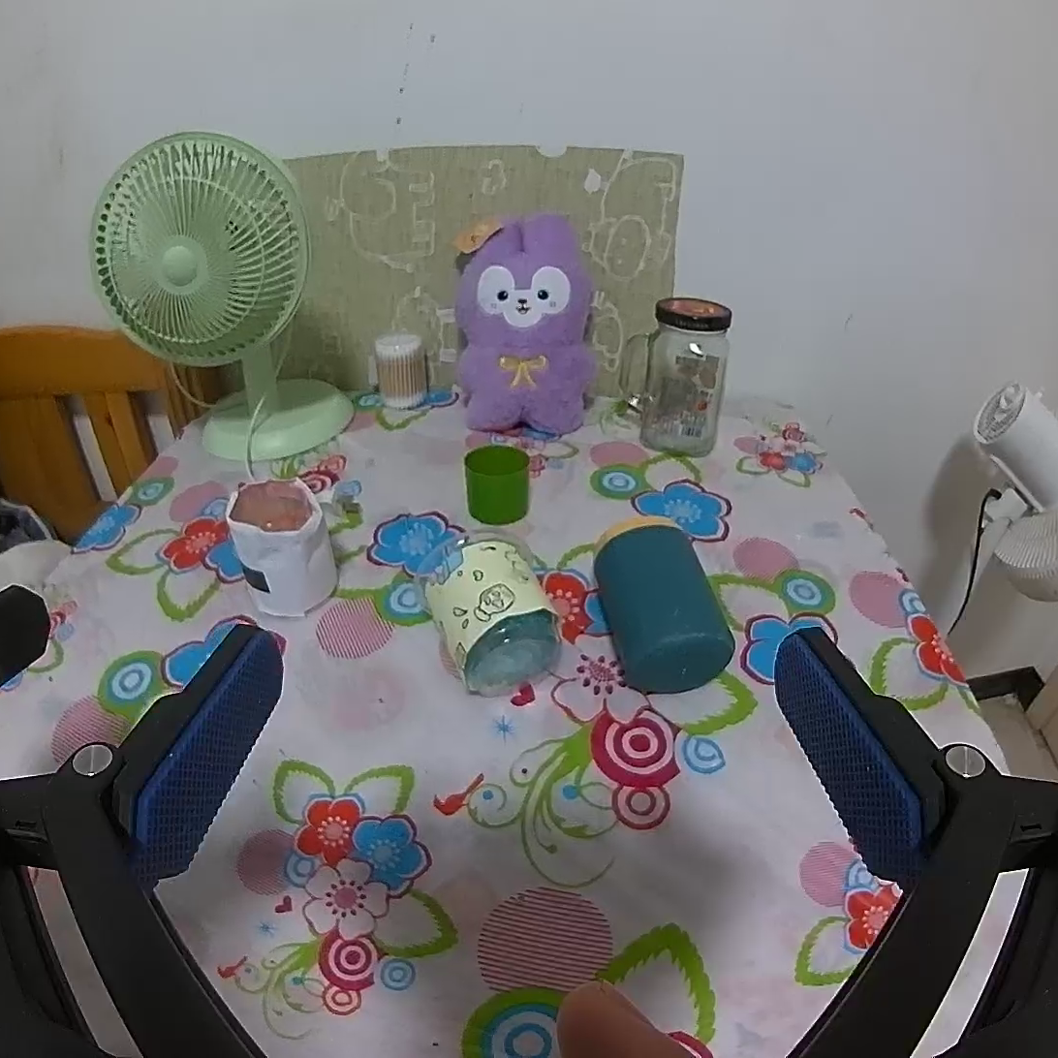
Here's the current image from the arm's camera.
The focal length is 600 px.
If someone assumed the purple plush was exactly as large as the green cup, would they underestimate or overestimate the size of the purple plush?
underestimate
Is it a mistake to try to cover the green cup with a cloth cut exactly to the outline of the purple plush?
no
